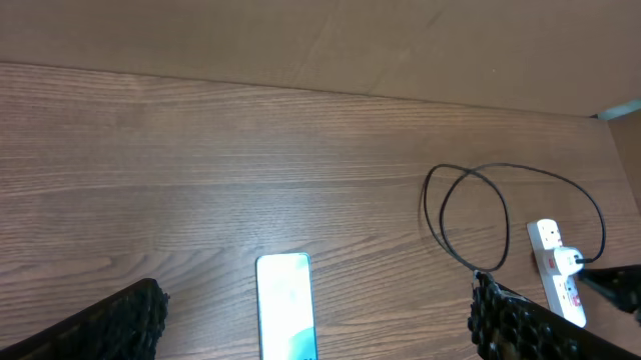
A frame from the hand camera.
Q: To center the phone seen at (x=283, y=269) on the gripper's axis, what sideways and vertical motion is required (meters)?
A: left: 0.053 metres, down: 0.241 metres
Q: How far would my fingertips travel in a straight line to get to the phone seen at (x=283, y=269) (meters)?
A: around 0.377 metres
